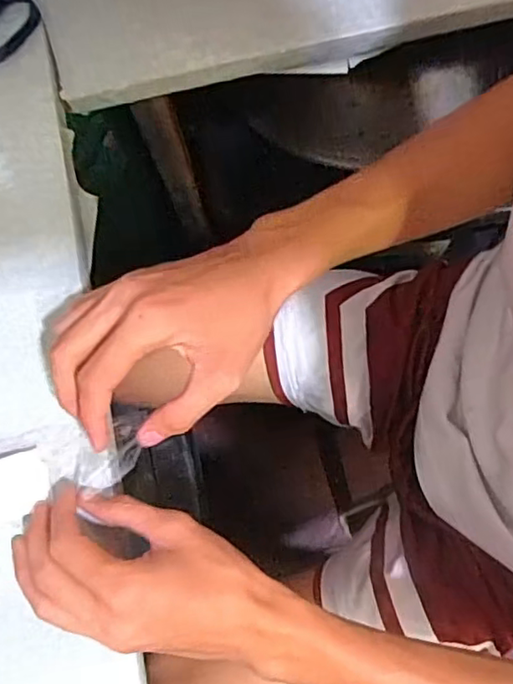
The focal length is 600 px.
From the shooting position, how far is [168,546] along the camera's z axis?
1.131 feet

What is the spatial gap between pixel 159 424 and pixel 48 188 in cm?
20.7

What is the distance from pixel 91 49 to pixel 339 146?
1.169 ft

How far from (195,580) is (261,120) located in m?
0.566

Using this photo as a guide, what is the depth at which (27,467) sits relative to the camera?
0.397 metres

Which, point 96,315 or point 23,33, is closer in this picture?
point 96,315

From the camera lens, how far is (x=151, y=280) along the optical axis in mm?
355

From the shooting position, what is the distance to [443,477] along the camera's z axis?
499 millimetres

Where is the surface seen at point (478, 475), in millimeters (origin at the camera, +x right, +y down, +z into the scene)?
(189, 115, 486)

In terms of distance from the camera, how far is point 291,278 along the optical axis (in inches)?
14.81

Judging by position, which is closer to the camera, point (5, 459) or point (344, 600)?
point (5, 459)

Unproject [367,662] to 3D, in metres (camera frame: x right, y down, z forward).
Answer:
(0.065, 0.187, 0.327)

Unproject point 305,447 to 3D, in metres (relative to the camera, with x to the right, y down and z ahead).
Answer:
(0.094, 0.202, 1.097)

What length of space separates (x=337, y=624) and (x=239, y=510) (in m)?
0.739

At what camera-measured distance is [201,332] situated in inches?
13.73

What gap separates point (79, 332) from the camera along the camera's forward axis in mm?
355

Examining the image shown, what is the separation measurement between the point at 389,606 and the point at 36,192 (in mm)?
429

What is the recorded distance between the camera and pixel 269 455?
1.094m

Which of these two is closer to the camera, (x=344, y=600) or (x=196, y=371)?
(x=196, y=371)

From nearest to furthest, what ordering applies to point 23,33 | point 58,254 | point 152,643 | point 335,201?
point 152,643, point 335,201, point 58,254, point 23,33

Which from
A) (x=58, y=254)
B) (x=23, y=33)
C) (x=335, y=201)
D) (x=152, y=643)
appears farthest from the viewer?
(x=23, y=33)

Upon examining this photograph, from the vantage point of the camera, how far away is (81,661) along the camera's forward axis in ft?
1.198

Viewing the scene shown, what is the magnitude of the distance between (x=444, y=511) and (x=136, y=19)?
0.467 metres
